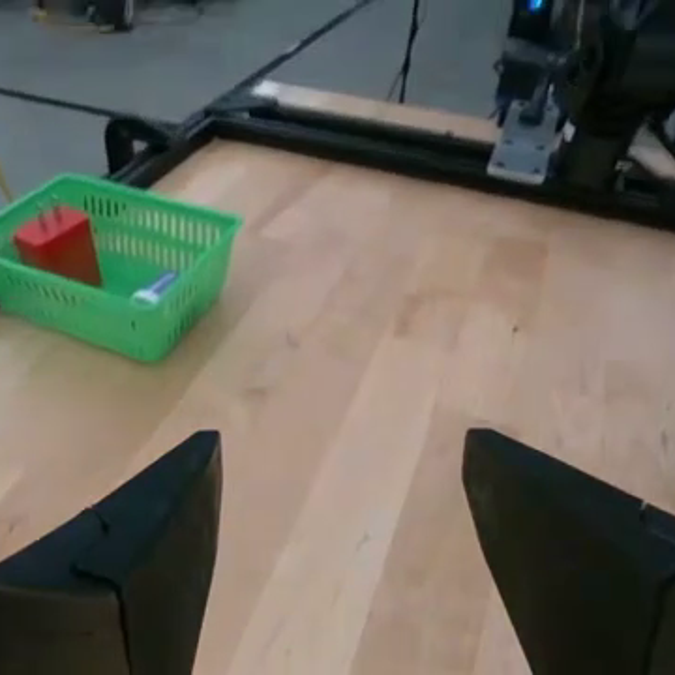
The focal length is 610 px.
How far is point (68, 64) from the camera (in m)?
3.317
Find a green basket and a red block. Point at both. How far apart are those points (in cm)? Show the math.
Green basket: pixel (160, 235), depth ≈ 43.8 cm
Red block: pixel (57, 246), depth ≈ 39.1 cm
Difference in the image plane ≈ 5.9 cm
Depth difference = 43.8 − 39.1 = 4.7 cm
Total distance = √(difference in the image plane² + depth difference²) = √(5.9² + 4.7²) = 7.5 cm
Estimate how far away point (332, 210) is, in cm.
53.3
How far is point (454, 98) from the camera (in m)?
3.001
